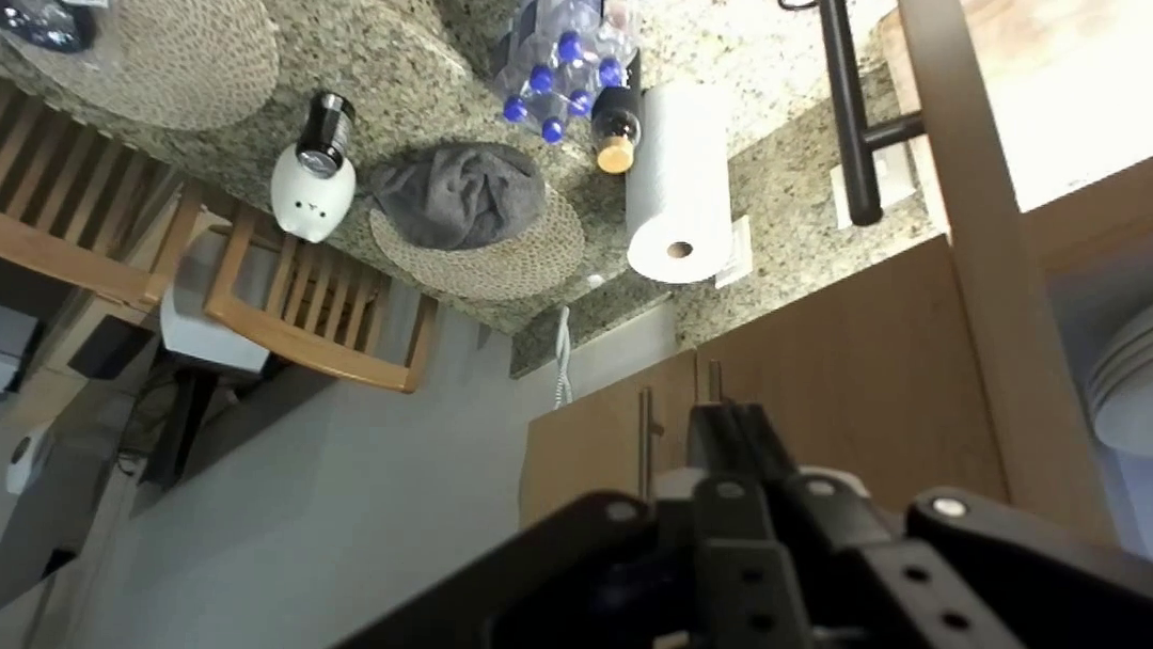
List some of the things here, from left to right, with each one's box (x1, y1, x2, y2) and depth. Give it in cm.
- round woven placemat: [4, 0, 280, 130]; 107.5 cm
- white paper towel roll: [5, 421, 53, 495]; 297.3 cm
- wooden chair: [204, 204, 438, 393]; 167.7 cm
- dark bottle: [296, 92, 354, 178]; 107.7 cm
- gray cloth: [367, 143, 546, 251]; 121.5 cm
- round woven placemat: [370, 187, 585, 300]; 141.5 cm
- wooden cabinet: [520, 351, 696, 526]; 89.6 cm
- dark bottle: [591, 56, 642, 174]; 107.0 cm
- white paper towel roll: [626, 83, 732, 283]; 110.6 cm
- wooden cabinet: [697, 237, 1008, 511]; 65.9 cm

